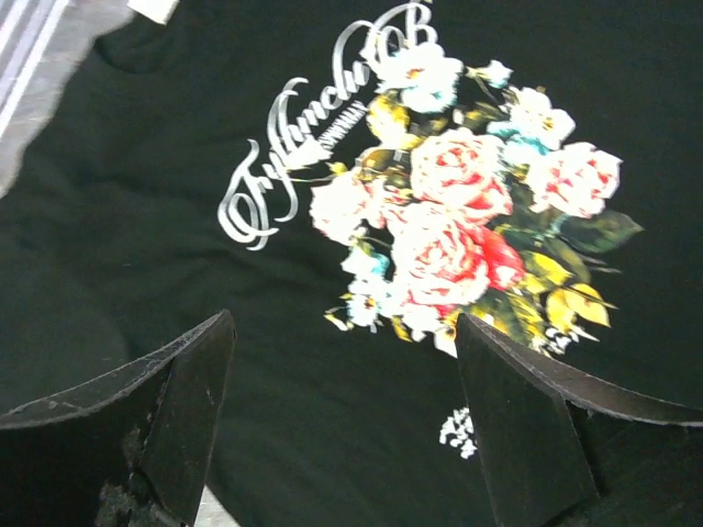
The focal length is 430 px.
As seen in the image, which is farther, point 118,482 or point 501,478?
point 501,478

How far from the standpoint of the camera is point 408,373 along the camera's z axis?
28.9 centimetres

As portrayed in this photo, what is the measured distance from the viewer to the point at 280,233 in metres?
0.325

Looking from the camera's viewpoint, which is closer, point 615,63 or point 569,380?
point 569,380

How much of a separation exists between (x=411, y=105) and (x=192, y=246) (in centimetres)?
20.0

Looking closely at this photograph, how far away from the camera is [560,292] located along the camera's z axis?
0.277 metres

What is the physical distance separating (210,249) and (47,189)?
17.5 cm

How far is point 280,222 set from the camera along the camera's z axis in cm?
32.7

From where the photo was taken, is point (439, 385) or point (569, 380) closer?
point (569, 380)

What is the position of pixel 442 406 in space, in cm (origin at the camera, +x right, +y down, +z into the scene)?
(6.1, 9.4, 28.1)

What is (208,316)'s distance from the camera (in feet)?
1.063

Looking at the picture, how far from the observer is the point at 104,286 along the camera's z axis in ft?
1.157

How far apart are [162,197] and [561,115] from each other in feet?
1.016

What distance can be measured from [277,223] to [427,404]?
0.556ft

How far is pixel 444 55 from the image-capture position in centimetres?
32.1

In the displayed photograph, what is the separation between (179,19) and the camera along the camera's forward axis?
14.81 inches

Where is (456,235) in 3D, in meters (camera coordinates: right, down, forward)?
(0.074, -0.020, 0.298)

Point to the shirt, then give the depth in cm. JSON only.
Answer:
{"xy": [132, 220], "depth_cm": 35.4}
